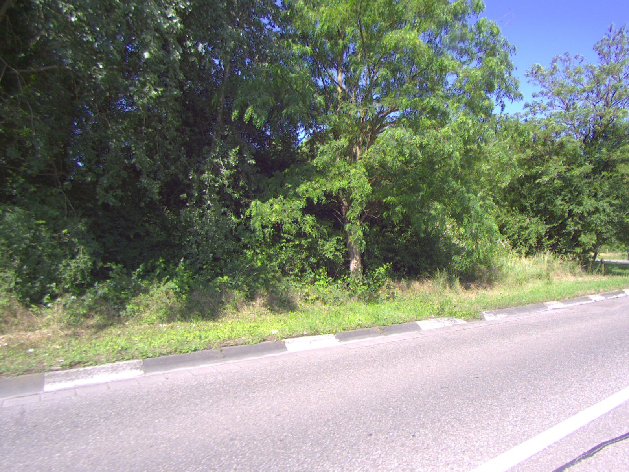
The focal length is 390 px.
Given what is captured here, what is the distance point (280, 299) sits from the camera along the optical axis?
31.6 ft

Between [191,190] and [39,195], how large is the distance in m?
3.58

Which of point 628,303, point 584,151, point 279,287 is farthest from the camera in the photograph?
point 584,151

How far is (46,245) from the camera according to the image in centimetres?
759

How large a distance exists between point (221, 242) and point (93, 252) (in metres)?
3.35

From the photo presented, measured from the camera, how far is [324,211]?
50.8ft

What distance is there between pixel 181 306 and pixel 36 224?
3.36m

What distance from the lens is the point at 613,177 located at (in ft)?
67.0

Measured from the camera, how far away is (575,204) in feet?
65.0

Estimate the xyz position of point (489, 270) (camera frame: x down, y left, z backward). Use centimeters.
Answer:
(122, -642, -1444)

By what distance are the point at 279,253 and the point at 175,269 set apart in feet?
10.4

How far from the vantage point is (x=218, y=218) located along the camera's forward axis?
10.4 metres

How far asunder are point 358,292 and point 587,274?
12.5 metres

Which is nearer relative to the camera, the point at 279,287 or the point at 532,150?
the point at 279,287

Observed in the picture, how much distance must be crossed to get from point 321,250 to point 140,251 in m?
5.47

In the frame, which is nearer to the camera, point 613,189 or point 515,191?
point 613,189

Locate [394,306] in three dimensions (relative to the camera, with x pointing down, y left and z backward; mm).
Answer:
(1553, -1822, -8883)

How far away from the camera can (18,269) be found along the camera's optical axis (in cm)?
707

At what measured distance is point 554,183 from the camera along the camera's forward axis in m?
20.8

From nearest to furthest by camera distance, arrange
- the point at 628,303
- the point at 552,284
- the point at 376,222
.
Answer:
the point at 628,303
the point at 552,284
the point at 376,222

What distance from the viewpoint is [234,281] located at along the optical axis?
32.0 ft

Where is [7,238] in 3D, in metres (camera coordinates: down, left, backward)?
(0.04, 5.58, -6.87)

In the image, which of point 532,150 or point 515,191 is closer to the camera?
point 532,150
